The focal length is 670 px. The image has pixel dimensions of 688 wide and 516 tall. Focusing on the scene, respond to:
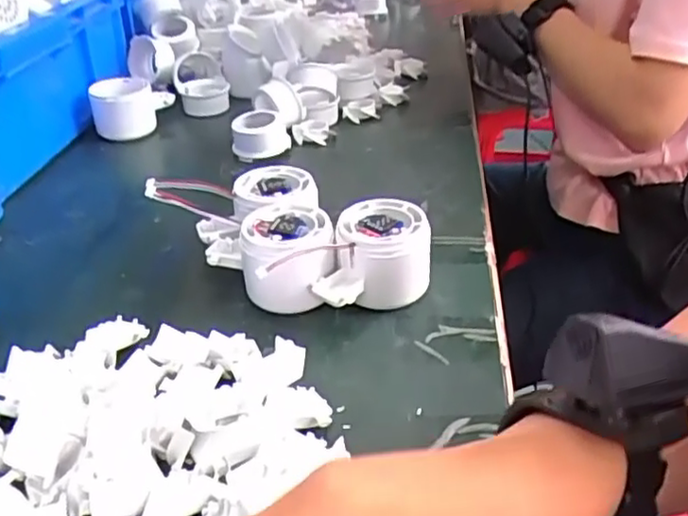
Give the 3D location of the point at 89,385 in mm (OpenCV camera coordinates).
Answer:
(-134, 67, 353)

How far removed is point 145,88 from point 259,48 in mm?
149

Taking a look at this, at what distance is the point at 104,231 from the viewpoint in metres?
0.53

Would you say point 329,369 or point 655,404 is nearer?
point 655,404

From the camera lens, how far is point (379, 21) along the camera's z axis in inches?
39.93

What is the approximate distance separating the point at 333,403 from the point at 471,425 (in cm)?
7.3

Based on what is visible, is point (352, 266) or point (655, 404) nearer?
point (655, 404)

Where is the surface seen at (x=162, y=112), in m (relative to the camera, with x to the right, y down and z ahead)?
(-0.187, -0.149, 0.690)

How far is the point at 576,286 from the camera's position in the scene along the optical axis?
29.23 inches

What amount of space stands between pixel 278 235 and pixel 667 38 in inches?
16.17

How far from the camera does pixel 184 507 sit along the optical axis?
0.29 metres

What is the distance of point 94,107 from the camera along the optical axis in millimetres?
652

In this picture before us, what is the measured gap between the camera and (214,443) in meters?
0.31

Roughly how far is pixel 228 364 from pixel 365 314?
3.74 inches

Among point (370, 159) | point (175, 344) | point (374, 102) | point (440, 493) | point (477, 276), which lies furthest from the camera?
point (374, 102)

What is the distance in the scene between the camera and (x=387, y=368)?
14.85 inches

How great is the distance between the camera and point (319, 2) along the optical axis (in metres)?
1.06

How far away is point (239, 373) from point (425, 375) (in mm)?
103

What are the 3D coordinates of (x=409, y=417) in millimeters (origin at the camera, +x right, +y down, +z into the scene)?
(34, 82, 344)

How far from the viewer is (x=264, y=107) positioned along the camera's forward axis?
0.64 m

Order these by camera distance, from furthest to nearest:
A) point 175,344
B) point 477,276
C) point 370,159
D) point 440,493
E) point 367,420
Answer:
point 370,159 → point 477,276 → point 175,344 → point 367,420 → point 440,493

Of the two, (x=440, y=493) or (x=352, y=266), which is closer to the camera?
(x=440, y=493)

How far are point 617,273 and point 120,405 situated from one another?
0.58 meters
